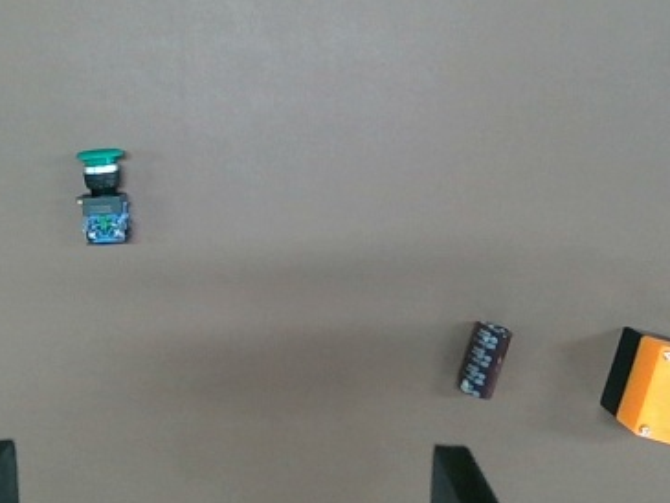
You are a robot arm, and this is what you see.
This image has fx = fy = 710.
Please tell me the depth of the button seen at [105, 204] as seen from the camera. 57.3 centimeters.
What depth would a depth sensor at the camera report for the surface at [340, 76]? 60.2 centimeters.
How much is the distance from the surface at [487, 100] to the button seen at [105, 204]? 33.6 centimeters.
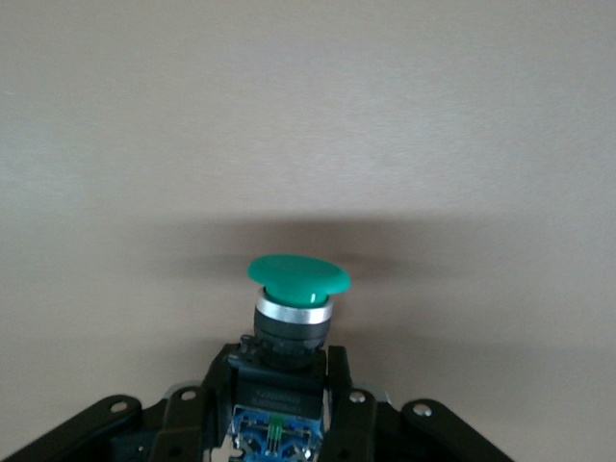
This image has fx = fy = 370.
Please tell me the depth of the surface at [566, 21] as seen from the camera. 15.8 centimeters.
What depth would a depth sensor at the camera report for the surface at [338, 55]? 16.8 centimeters.
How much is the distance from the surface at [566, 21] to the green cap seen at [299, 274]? 15.6 centimeters.
